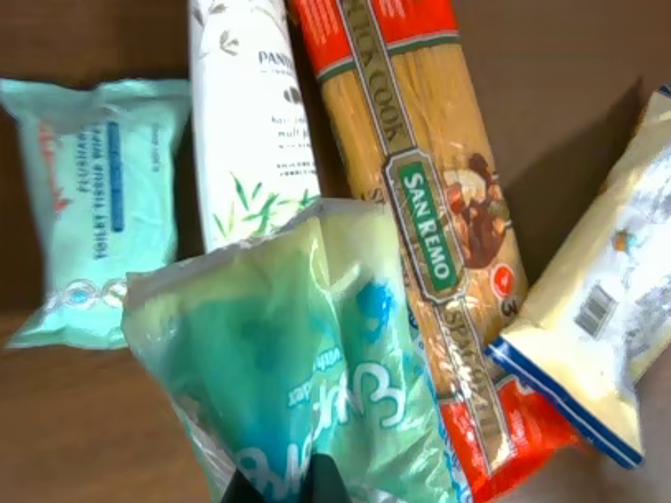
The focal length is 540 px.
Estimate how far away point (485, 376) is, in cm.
27.9
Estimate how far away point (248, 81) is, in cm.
23.4
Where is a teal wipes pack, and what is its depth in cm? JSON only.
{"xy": [101, 132], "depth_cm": 23.2}
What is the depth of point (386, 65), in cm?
27.1
